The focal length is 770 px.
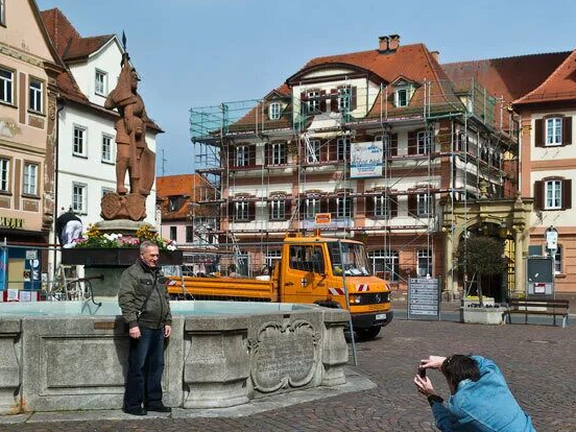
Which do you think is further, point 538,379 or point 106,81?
point 106,81

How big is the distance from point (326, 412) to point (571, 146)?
1475 inches

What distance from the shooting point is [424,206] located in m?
45.3

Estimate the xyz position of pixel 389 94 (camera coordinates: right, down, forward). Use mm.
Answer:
(6343, -7554, 48058)

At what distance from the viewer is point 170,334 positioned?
7.67 metres

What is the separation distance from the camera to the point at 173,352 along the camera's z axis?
774 cm

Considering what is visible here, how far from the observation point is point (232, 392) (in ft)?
25.9

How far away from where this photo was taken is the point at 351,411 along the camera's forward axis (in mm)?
8099

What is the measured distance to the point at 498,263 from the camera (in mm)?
39444

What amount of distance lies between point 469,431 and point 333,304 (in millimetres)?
12619

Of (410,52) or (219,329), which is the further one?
(410,52)

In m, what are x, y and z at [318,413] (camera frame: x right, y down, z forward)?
(0.32, 2.05, 7.92)

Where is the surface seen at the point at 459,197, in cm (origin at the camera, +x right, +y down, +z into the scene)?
(999, -107, 4445)

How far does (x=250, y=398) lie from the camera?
830 centimetres

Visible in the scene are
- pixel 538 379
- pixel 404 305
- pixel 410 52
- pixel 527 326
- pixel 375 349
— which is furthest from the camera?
pixel 410 52

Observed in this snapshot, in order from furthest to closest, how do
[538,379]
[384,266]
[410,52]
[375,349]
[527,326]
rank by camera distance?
[410,52], [384,266], [527,326], [375,349], [538,379]

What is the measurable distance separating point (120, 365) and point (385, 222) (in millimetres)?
38946

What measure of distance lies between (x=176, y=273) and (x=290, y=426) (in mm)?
13652

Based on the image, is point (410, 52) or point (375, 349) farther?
point (410, 52)

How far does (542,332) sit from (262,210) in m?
31.7

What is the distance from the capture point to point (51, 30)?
137 ft

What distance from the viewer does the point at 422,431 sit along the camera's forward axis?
7.27 m

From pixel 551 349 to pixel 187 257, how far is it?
27.8 feet
